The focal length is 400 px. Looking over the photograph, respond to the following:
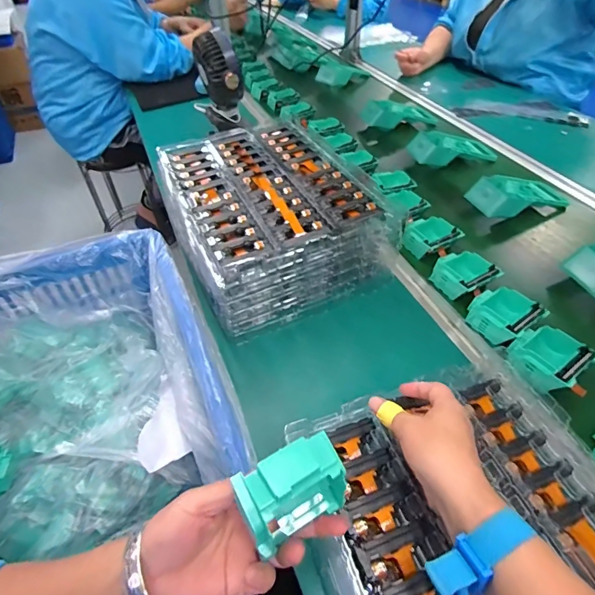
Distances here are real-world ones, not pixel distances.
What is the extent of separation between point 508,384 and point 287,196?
37.8 centimetres

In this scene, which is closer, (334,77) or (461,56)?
(334,77)

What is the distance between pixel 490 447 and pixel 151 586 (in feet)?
1.058

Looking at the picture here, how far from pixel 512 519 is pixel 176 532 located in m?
0.226

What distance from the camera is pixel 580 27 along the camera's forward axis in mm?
1102

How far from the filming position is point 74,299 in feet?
2.098

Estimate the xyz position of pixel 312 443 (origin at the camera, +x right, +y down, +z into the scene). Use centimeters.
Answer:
(1.0, 10.0, 27.3)

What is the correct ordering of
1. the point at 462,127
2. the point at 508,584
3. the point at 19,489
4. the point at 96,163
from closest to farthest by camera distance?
the point at 508,584 < the point at 19,489 < the point at 462,127 < the point at 96,163

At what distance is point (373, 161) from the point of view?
84.9 centimetres

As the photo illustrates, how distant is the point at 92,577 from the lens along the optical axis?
27.7 cm

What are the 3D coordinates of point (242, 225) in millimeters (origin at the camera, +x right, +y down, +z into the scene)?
(-76, -100, 547)

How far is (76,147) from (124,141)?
0.184m

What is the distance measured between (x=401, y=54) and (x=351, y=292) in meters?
1.005

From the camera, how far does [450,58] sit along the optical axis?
1.390 meters

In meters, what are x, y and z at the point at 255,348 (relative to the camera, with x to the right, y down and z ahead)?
(-0.060, 0.072, 0.564)

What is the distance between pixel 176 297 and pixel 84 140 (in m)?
1.169

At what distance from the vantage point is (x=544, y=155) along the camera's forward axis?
1044mm

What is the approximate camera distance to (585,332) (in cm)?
57.7

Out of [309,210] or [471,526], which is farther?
[309,210]

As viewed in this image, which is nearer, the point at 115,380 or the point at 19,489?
the point at 19,489

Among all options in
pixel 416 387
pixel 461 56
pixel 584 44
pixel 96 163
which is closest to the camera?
pixel 416 387

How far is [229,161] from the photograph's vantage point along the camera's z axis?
669mm

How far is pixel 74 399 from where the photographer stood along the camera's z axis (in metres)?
0.546
